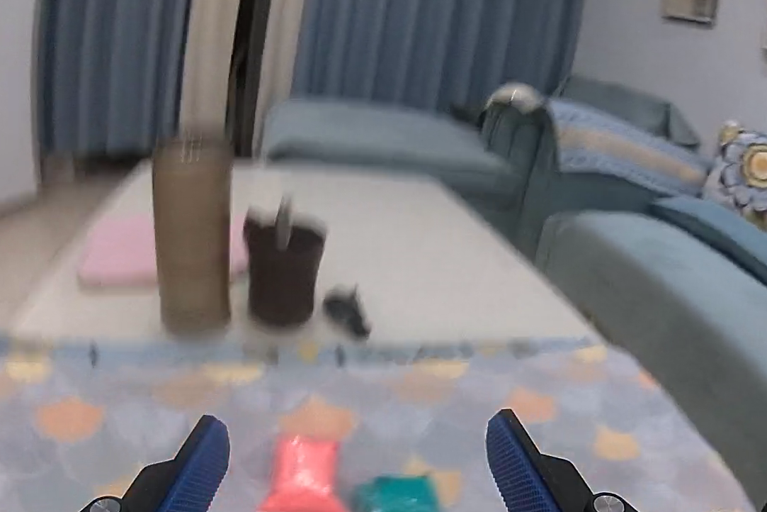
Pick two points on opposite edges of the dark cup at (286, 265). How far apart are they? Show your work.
Physical span ≈ 6.7 cm
Edges: (248, 265), (319, 265)
Span in pixels = 319 - 248 = 71 px
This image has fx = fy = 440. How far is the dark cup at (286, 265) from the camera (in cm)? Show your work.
Depth = focal length * physical span / span in pixels = 440 * 6.7 / 71 = 41.5 cm
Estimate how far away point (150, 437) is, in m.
0.28
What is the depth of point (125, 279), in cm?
44.7
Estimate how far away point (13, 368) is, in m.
0.30
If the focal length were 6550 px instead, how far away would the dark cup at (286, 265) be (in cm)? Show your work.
Depth = focal length * physical span / span in pixels = 6550 * 6.7 / 71 = 618.1 cm
